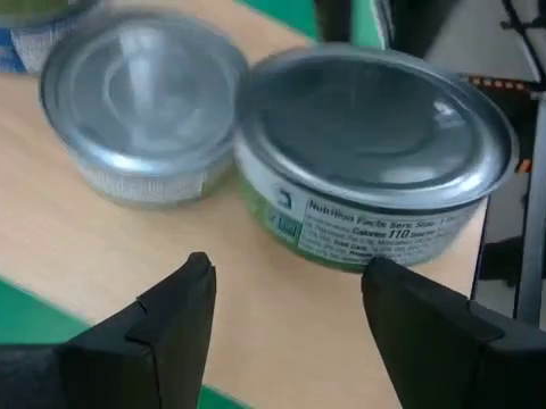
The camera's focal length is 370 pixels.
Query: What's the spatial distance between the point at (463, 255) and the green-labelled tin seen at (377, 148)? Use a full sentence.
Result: Going straight from the point at (463, 255) to the green-labelled tin seen at (377, 148) covers 11.2 cm.
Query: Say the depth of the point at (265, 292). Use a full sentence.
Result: Relative to the camera, the point at (265, 292) sits at a depth of 15.0 cm.
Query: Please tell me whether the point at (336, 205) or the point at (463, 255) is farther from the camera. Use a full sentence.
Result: Ranking the point at (336, 205) and the point at (463, 255) by depth, the farther comes out as the point at (463, 255).
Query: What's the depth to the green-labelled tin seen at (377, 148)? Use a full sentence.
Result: Seen from the camera, the green-labelled tin seen at (377, 148) lies at a depth of 10.3 cm.
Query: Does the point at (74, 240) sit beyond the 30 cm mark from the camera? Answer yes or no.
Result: No.
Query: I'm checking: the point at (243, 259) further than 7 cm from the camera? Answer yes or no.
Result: Yes.
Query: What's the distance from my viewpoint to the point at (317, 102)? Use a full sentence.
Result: From the lens, the point at (317, 102) is about 11.0 cm away.
